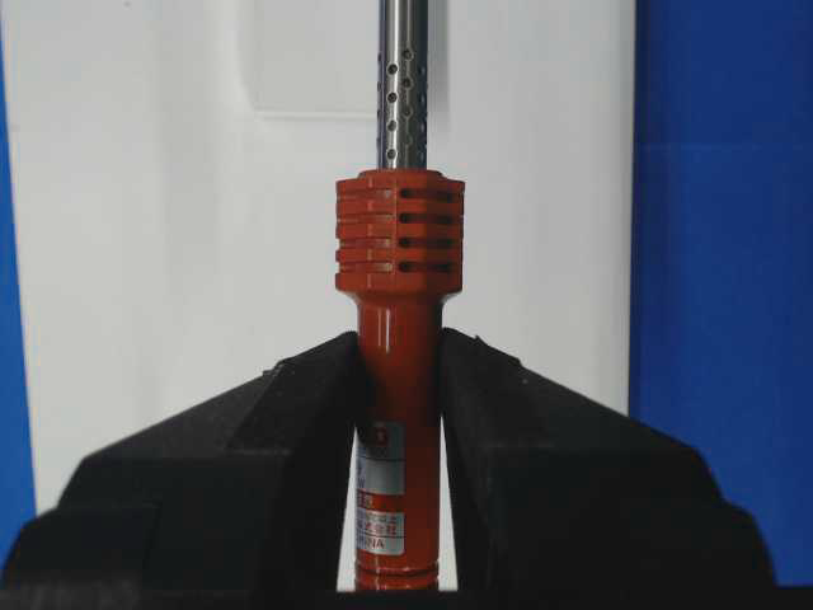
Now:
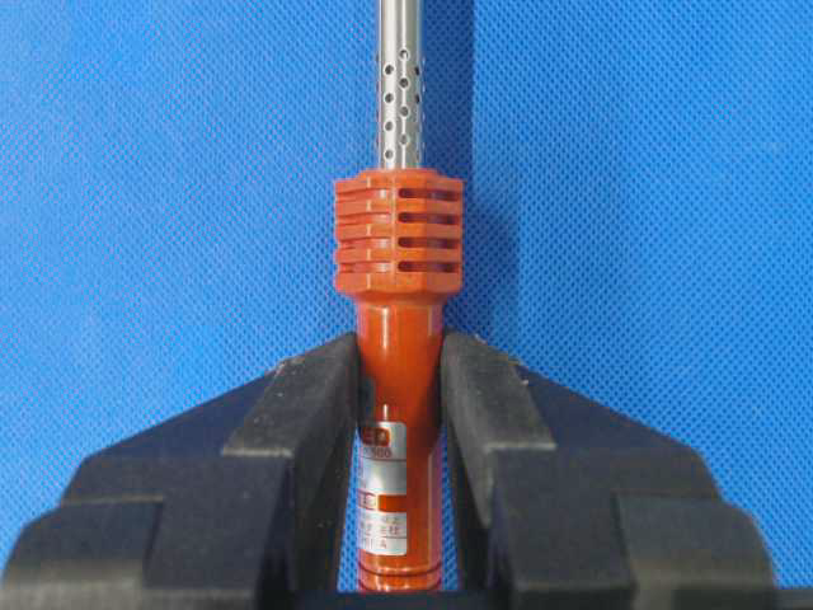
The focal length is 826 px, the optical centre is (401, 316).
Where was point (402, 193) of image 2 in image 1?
moved
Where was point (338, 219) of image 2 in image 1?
moved
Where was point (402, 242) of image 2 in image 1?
moved
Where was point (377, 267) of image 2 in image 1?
moved
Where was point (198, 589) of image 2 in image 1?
on the gripper
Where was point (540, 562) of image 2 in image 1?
on the gripper
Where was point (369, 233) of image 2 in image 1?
moved
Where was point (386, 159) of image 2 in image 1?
moved
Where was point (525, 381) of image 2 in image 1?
on the gripper
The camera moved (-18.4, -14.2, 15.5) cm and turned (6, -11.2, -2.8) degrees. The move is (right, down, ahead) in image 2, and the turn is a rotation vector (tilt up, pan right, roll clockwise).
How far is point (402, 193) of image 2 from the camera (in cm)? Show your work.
In image 1: it moved, so can't triangulate
Depth by eye ≈ 14.9 cm
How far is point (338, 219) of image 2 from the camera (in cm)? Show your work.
In image 1: it moved, so can't triangulate
Depth by eye ≈ 15.6 cm
